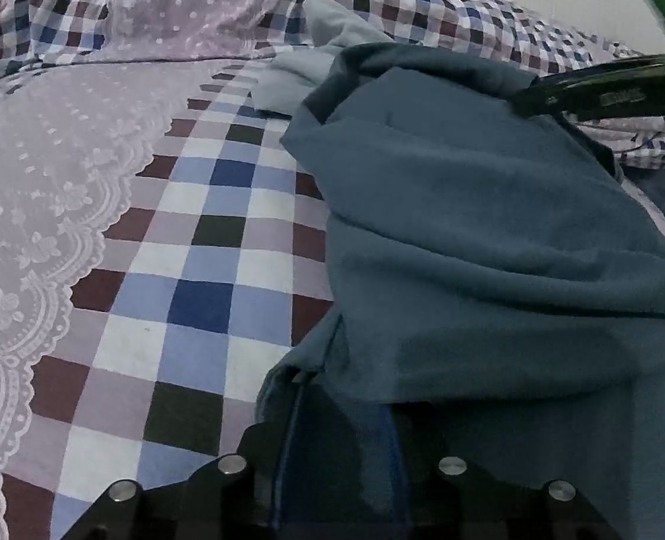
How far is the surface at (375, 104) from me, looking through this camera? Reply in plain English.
It's 19.1 centimeters away.
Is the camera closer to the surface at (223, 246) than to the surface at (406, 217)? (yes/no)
no
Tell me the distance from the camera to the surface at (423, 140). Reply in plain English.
I'd estimate 16.4 centimeters.
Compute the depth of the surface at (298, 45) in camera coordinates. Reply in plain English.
Maybe 43.6 centimeters.
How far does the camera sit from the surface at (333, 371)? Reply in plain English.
11.8 centimeters or so.
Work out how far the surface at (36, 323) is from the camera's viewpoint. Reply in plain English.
Depth: 10.8 centimeters.
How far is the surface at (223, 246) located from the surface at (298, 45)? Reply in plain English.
I get 40.7 centimeters.
